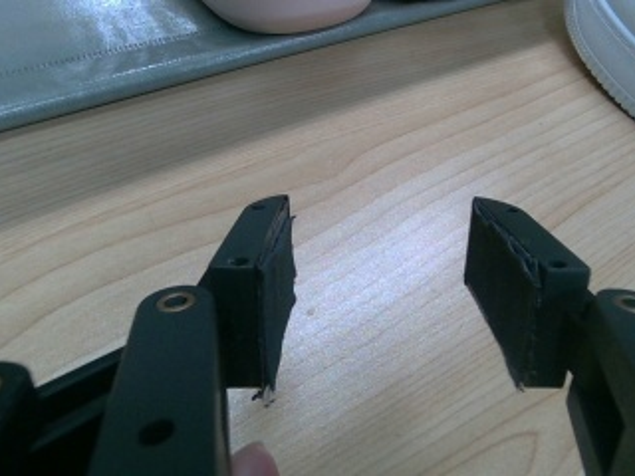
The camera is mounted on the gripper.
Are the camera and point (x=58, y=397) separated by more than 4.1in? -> no
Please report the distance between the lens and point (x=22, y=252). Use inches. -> 6.0in
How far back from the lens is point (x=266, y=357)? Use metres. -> 0.085m
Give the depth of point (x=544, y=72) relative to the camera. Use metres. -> 0.245m
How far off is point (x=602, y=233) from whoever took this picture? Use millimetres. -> 186mm
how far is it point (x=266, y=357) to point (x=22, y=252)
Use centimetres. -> 11.3cm
